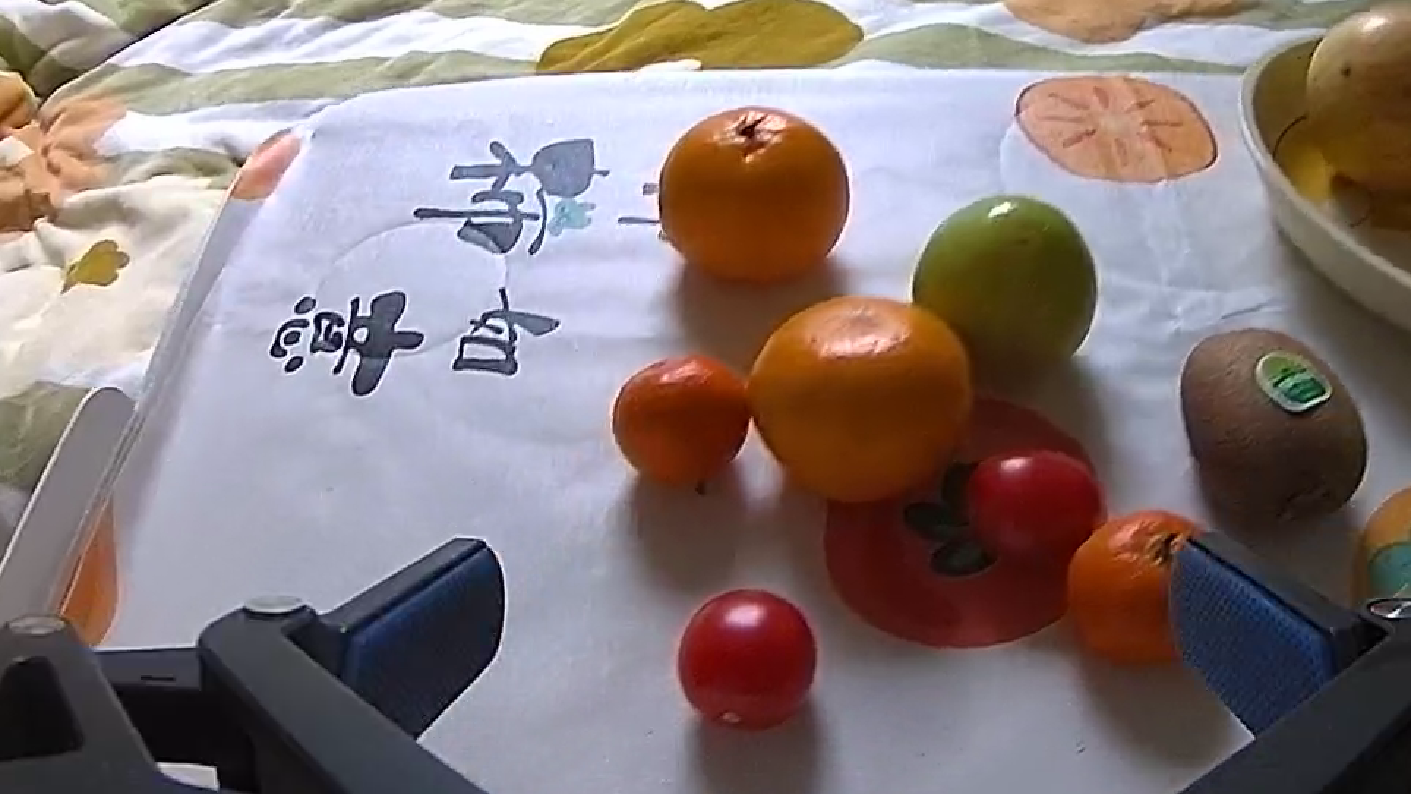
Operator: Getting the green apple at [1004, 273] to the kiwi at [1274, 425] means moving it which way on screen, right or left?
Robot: right
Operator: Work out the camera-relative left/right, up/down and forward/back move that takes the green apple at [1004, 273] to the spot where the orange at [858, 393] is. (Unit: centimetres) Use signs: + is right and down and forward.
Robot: (-4.1, 3.0, -3.2)
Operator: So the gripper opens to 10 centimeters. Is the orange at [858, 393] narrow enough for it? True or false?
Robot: true
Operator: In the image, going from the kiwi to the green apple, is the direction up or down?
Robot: up
